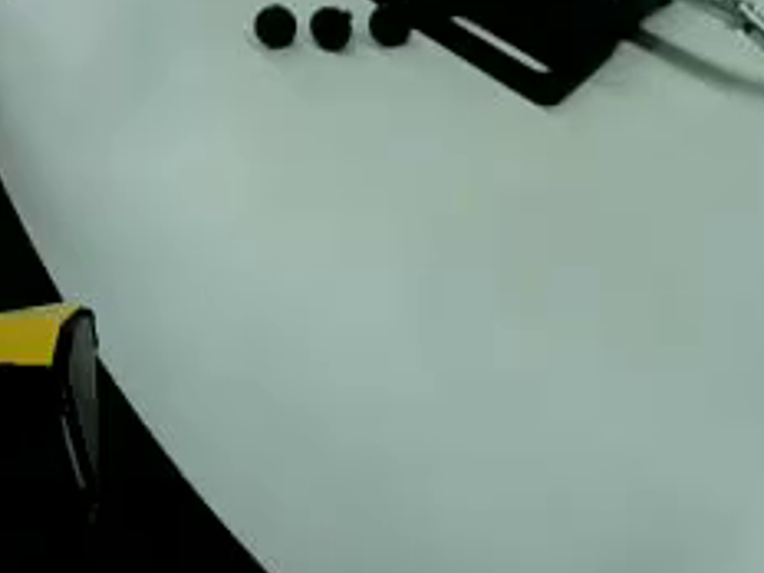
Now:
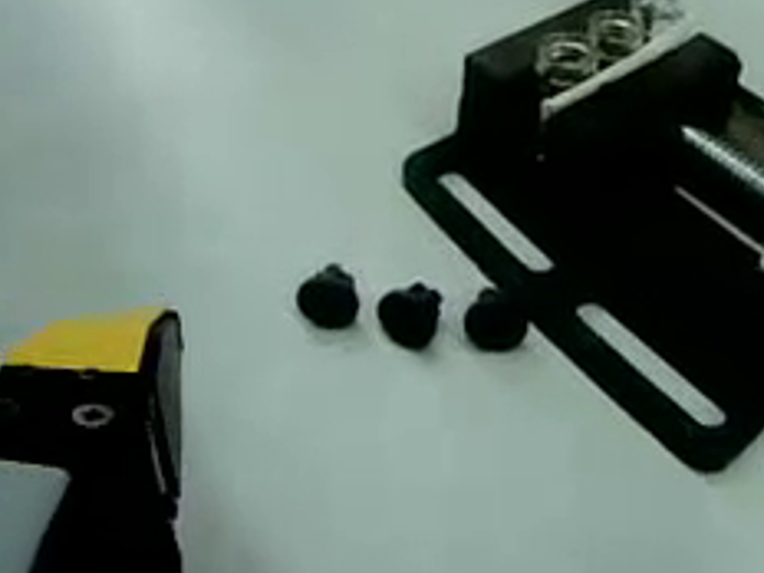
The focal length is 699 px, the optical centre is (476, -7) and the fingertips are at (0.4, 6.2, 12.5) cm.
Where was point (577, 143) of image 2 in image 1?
out of view
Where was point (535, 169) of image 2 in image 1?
out of view
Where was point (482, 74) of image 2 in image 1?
out of view
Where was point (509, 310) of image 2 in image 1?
[399, 20]
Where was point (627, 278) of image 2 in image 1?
out of view
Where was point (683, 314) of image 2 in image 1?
[520, 12]
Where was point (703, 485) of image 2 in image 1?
[544, 115]
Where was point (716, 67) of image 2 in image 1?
out of view
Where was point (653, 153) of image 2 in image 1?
out of view
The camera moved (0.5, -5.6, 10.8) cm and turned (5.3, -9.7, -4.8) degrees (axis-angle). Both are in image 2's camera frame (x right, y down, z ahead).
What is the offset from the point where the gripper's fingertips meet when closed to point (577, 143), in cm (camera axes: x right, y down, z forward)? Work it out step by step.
Match in image 1: out of view, so can't triangulate
Estimated depth ~ 20.4 cm
Right of the camera = (x - centre x) * depth / focal length = (577 - 476) * 20.4 / 699 = 2.9 cm
Down from the camera = (y - centre y) * depth / focal length = (143 - (-7)) * 20.4 / 699 = 4.4 cm
From the fingertips = (right, down, depth) - fingertips = (2.9, 4.4, 20.4) - (0.4, 6.2, 12.5) = (2.5, -1.8, 7.9) cm
Would closing now pinch that exact spot? no
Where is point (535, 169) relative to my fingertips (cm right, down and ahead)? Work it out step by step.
Match in image 1: out of view, so can't triangulate
Estimated depth ~ 22.2 cm
Right of the camera = (x - centre x) * depth / focal length = (535 - 476) * 22.2 / 699 = 1.9 cm
Down from the camera = (y - centre y) * depth / focal length = (169 - (-7)) * 22.2 / 699 = 5.6 cm
From the fingertips = (right, down, depth) - fingertips = (1.9, 5.6, 22.2) - (0.4, 6.2, 12.5) = (1.5, -0.6, 9.7) cm
Would closing now pinch that exact spot? no
